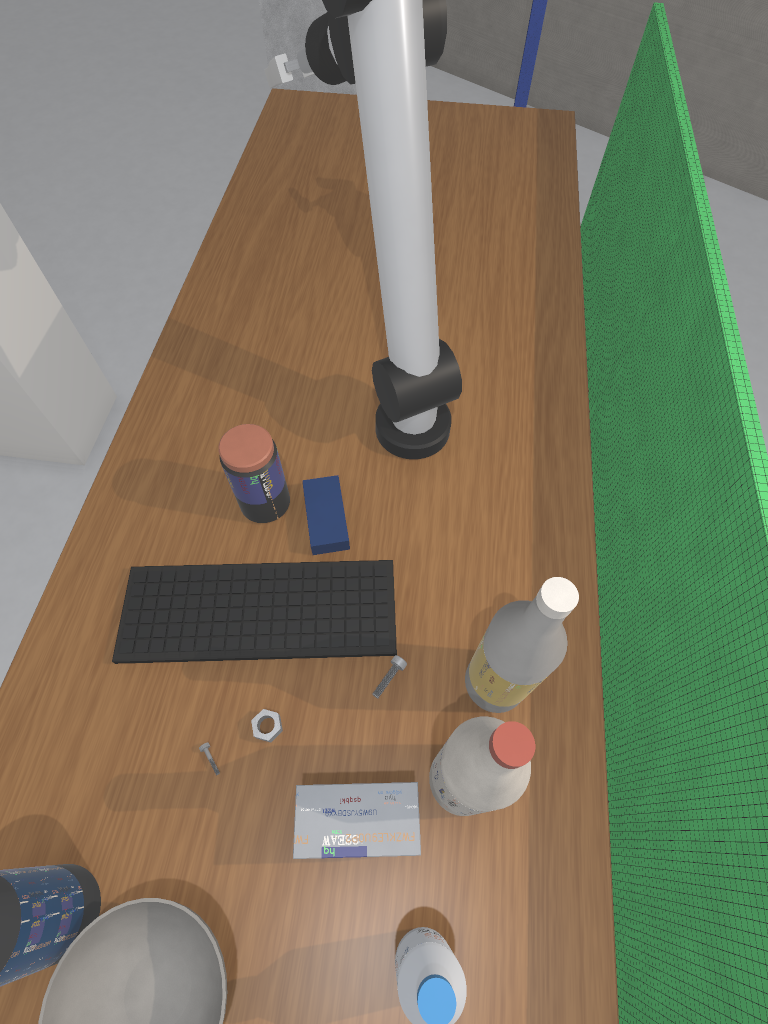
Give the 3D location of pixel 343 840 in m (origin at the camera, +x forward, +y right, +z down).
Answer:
(0.568, -0.040, 0.324)

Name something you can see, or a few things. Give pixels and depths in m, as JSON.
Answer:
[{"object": "nut", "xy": [258, 721], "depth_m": 0.684}]

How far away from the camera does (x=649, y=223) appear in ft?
3.486

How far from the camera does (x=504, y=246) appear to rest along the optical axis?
1.137 m

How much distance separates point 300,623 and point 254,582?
3.37 inches

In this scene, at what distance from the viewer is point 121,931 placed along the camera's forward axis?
0.575m

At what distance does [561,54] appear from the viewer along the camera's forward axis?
2.679m

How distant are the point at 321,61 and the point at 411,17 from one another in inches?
8.58

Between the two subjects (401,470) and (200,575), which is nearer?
(200,575)

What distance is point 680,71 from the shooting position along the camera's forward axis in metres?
2.433

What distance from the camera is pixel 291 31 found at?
6.810 feet

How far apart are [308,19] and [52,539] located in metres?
1.990

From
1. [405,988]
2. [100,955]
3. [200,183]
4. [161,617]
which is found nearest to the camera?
[405,988]

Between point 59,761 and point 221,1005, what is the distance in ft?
1.040

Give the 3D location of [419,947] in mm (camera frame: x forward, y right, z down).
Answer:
(502, 31, 380)

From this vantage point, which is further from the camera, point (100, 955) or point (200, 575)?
point (200, 575)

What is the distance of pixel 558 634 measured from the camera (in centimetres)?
51.9

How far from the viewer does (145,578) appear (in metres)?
0.771
